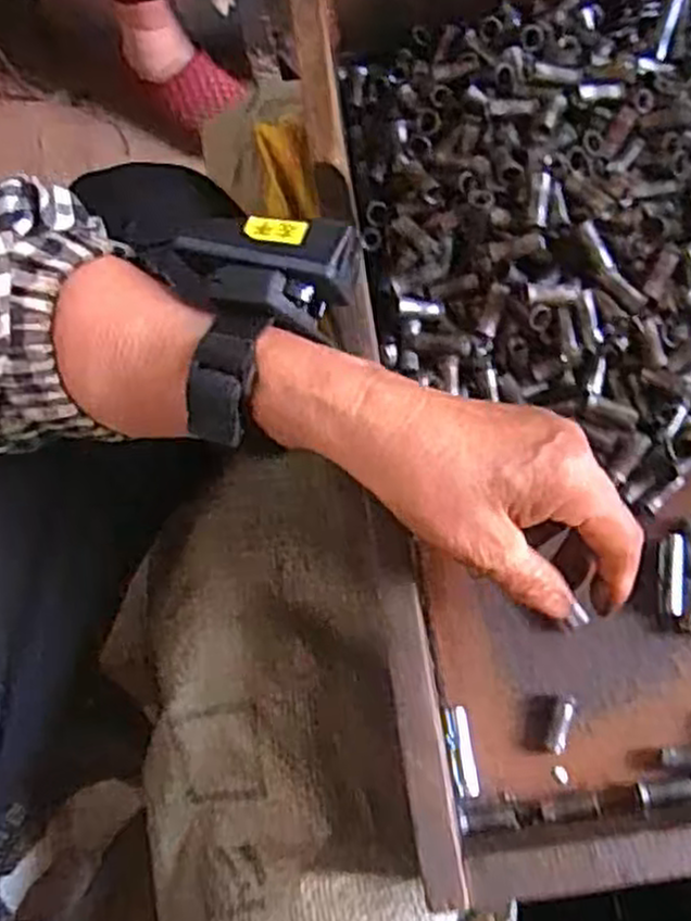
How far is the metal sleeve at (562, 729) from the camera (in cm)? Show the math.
Opposite edges: (568, 698), (553, 753)
Actual size ≈ 2.7 cm
Size in pixels = √((568 − 553)² + (753 − 698)²) = 57 px
Focal length ≈ 820 px
Distance = focal length × actual size ÷ size in pixels = 820 × 2.7 ÷ 57 = 38.8 cm
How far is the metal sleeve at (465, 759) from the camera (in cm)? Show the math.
Opposite edges: (453, 706), (470, 800)
Actual size ≈ 4.4 cm
Size in pixels = √((470 − 453)² + (800 − 706)²) = 96 px
Distance = focal length × actual size ÷ size in pixels = 820 × 4.4 ÷ 96 = 37.6 cm
